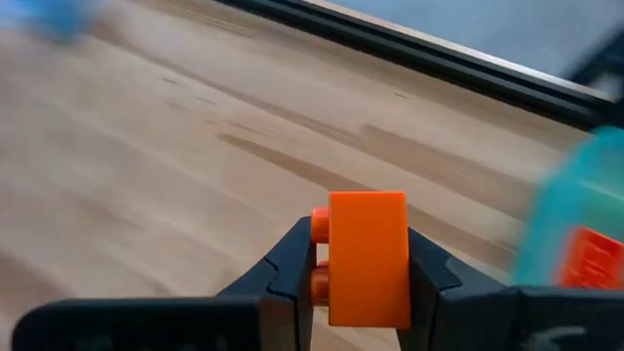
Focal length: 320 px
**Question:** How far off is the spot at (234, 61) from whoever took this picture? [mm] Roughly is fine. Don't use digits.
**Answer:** Three hundred thirty millimetres.

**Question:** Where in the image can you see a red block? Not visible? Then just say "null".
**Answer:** (368, 256)

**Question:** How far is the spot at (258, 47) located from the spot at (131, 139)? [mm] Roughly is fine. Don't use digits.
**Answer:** One hundred fifty-seven millimetres.

